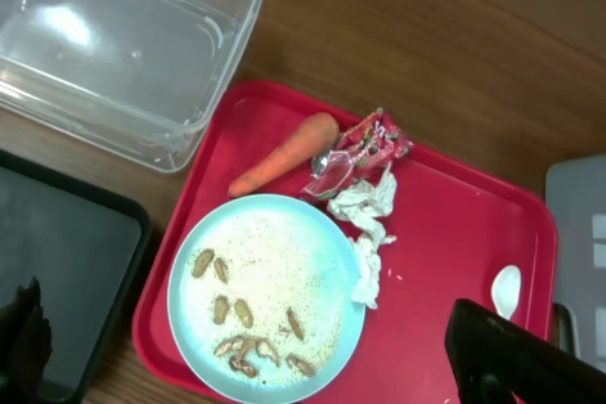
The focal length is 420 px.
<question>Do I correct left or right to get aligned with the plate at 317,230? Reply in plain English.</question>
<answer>To center on the plate at 317,230, the arm must translate right.</answer>
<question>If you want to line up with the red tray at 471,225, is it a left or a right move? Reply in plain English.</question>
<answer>The lateral correction needed for the red tray at 471,225 is to the right.</answer>
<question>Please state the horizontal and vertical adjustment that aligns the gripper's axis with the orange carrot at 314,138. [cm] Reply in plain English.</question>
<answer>The alignment correction needed for the orange carrot at 314,138 in the gripper's frame is 6.6 cm to the right and 7.8 cm down.</answer>
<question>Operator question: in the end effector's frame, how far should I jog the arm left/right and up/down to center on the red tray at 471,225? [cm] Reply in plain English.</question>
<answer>The sideways and vertical offset from the gripper's axis to the red tray at 471,225 is 24.8 cm to the right and 18.3 cm down.</answer>
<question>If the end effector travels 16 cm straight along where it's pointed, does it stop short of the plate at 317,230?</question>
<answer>yep</answer>
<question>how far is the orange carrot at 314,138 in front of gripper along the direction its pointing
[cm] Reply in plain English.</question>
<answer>Along where the gripper points, the separation between its tips and the orange carrot at 314,138 is 31.5 cm.</answer>
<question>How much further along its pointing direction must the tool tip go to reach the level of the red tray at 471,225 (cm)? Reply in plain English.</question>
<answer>Along where the gripper points, the separation between its tips and the red tray at 471,225 is 31.8 cm.</answer>
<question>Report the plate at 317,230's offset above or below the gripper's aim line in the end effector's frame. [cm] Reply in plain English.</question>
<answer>The TCP, moving up or down in the gripper's frame to center on the plate at 317,230, needs to go 15.7 cm down.</answer>
